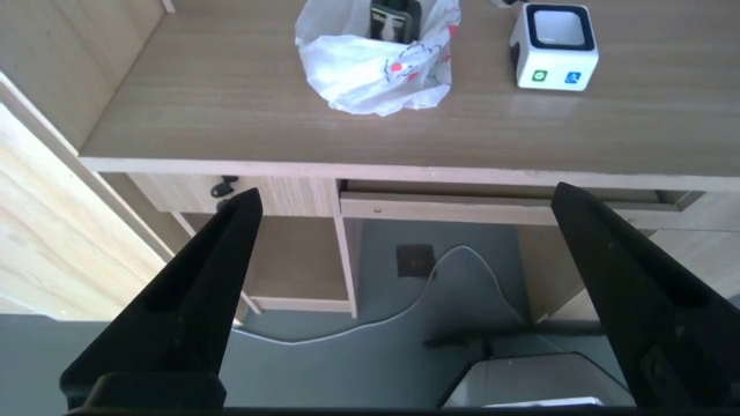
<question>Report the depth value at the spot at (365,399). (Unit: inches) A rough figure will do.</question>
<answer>Maybe 39 in.</answer>
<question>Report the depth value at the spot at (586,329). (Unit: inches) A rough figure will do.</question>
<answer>Maybe 42 in.</answer>
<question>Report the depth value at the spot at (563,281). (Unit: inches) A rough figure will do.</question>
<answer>Maybe 36 in.</answer>
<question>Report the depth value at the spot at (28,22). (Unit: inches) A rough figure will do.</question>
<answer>Maybe 16 in.</answer>
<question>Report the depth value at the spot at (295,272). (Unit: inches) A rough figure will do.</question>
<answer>Maybe 42 in.</answer>
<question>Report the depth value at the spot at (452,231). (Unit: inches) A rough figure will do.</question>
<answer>Maybe 49 in.</answer>
